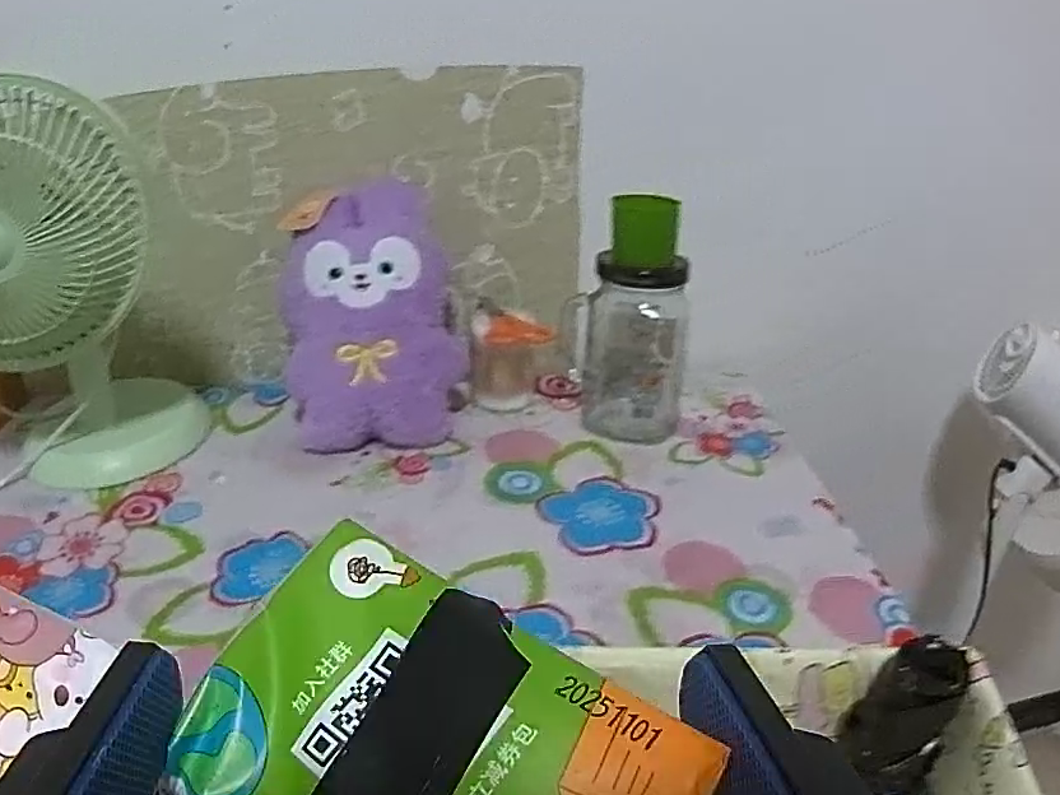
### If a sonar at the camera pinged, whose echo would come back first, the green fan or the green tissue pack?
the green tissue pack

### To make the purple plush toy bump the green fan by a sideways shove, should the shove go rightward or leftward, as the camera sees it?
leftward

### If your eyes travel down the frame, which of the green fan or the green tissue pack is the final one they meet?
the green tissue pack

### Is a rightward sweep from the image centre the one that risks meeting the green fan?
no

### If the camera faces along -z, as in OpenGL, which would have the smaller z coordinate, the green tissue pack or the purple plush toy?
the purple plush toy

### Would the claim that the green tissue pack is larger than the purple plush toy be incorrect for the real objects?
yes

